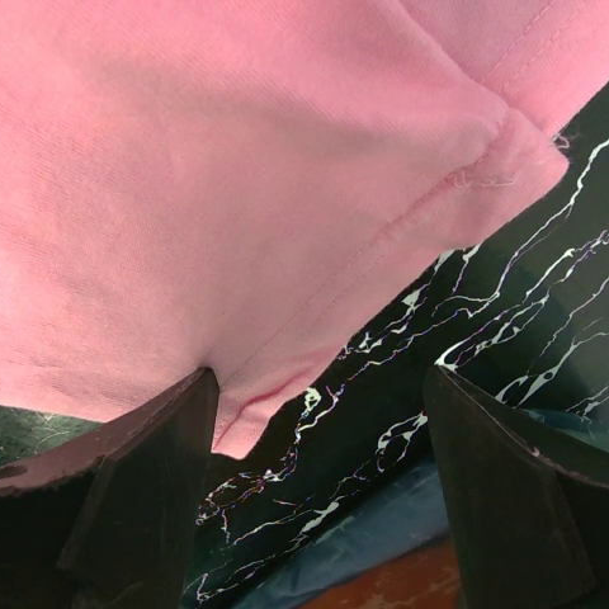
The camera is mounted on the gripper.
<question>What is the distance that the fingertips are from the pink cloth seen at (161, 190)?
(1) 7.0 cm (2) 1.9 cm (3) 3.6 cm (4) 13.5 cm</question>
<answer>1</answer>
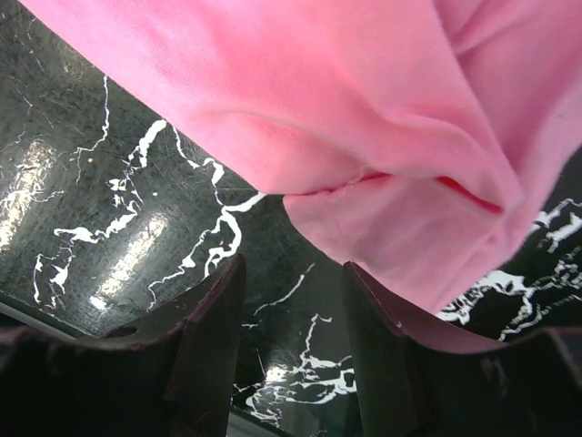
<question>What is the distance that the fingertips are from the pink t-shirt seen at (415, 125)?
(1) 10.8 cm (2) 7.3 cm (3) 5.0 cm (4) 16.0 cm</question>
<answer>2</answer>
